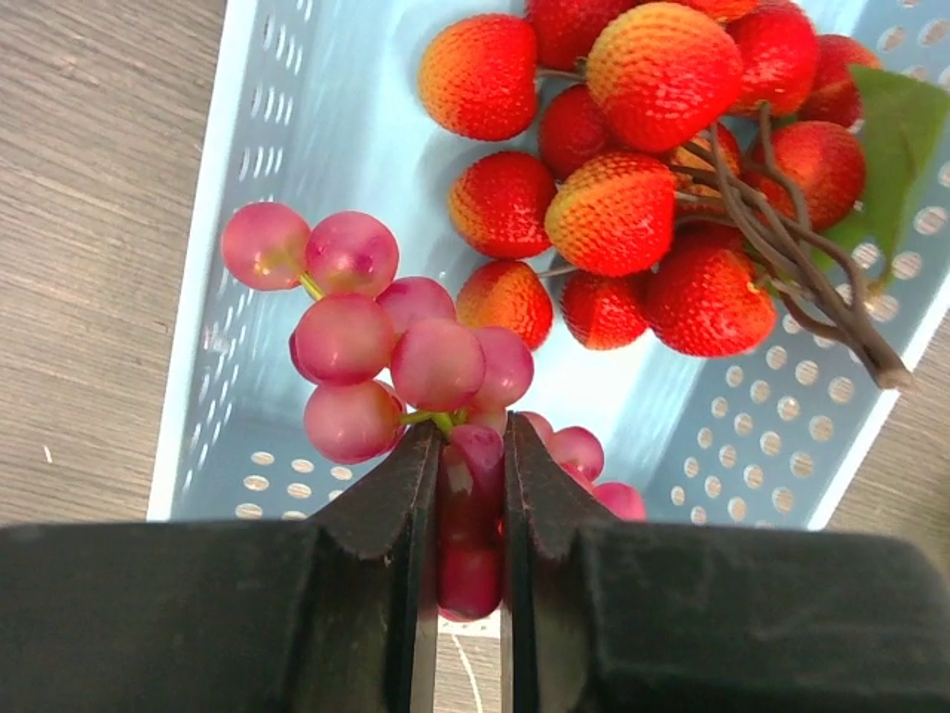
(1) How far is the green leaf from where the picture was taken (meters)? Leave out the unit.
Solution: 0.172
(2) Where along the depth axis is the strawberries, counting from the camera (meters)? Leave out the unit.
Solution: 0.159
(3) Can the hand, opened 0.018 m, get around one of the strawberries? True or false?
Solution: False.
